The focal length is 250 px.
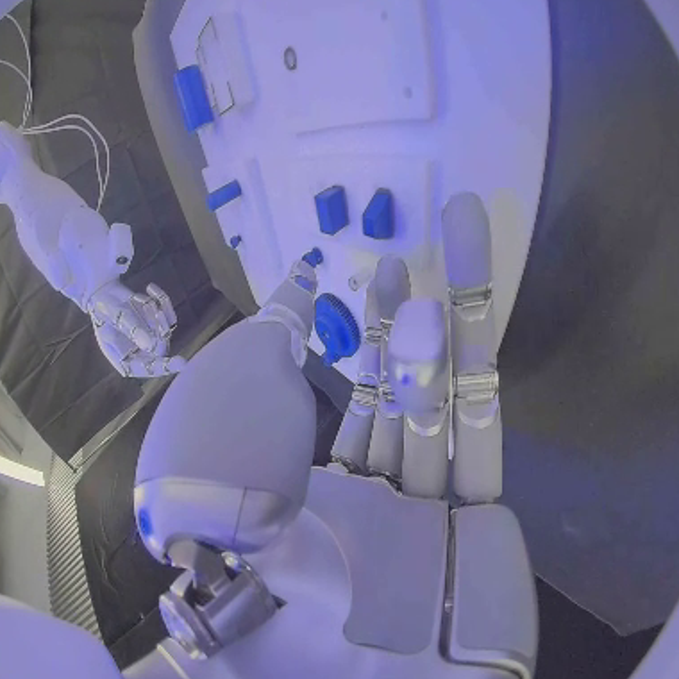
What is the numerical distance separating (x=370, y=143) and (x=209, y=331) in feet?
4.271

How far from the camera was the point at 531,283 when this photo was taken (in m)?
0.102

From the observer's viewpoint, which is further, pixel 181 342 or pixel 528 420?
pixel 181 342

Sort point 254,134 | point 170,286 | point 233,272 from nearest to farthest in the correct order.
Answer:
point 254,134, point 233,272, point 170,286

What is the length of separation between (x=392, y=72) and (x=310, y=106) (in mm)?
63

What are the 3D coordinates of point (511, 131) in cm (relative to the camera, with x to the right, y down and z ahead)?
(7.3, -6.8, 7.3)

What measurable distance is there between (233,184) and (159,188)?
98.8 cm

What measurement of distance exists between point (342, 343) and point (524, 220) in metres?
0.173

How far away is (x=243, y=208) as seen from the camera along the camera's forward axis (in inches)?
10.05

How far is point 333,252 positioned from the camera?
0.198 meters

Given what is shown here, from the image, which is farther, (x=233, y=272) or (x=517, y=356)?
(x=233, y=272)

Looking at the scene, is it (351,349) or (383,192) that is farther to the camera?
(351,349)

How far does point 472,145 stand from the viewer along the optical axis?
0.285 ft

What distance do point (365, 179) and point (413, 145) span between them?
3.4 cm

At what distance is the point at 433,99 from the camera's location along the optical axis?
0.277 ft

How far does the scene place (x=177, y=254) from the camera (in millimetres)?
1008

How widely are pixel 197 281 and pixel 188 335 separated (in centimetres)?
25.4

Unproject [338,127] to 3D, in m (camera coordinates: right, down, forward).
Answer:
(0.001, -0.103, 0.126)

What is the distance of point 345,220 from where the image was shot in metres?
0.154

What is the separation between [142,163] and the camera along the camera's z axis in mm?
705

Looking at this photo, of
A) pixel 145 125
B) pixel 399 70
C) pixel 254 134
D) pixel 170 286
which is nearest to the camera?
pixel 399 70

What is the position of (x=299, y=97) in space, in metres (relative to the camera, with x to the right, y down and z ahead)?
(-0.024, -0.128, 0.127)

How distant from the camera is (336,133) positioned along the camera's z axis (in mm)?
131
